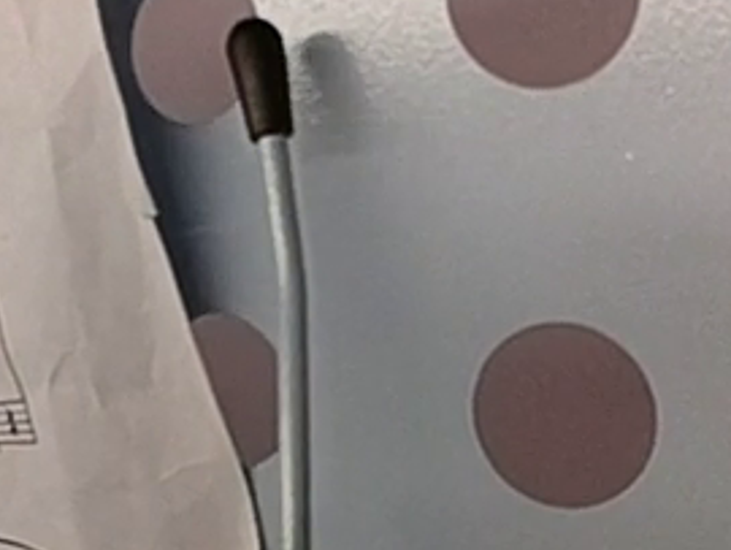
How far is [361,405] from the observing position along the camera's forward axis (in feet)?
0.317

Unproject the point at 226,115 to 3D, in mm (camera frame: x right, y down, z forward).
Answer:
(-15, -18, 100)

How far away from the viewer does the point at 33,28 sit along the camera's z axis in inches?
4.21

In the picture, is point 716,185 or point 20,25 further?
point 20,25

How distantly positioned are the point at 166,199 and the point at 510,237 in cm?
4.1

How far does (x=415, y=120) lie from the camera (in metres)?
0.090

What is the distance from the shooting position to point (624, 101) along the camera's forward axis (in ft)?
0.260

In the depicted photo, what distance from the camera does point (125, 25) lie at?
0.338 feet

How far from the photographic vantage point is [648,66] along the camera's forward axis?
0.254ft

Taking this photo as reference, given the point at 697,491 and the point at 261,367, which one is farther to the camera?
the point at 261,367

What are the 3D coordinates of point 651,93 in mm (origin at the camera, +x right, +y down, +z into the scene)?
(25, -16, 78)

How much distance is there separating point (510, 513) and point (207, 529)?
4.0 cm

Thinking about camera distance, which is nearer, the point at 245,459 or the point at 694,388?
the point at 694,388

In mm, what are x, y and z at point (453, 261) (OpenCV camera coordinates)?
(9, -1, 90)

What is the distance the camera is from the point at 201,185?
4.02 inches

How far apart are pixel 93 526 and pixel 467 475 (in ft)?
0.177

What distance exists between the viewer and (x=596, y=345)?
0.277 ft

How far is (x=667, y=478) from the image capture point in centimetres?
8.2
